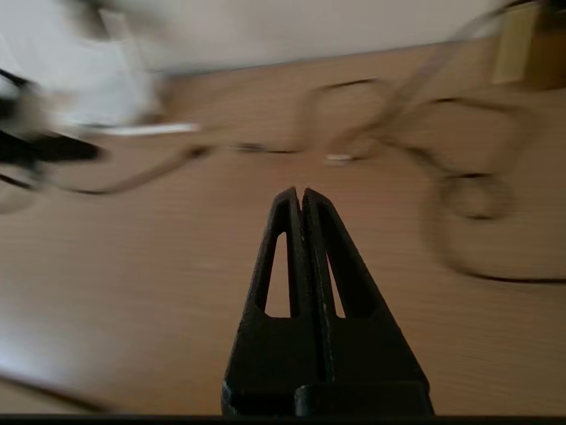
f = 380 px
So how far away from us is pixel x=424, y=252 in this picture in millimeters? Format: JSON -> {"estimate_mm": 406}
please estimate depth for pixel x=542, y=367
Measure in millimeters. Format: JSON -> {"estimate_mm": 324}
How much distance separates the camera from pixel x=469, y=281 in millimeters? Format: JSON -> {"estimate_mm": 378}
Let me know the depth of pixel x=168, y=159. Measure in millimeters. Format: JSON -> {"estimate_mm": 612}
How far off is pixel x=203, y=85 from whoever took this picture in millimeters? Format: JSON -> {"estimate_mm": 696}
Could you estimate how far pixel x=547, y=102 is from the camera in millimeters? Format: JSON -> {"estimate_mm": 463}
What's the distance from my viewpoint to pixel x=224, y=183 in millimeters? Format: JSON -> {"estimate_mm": 547}
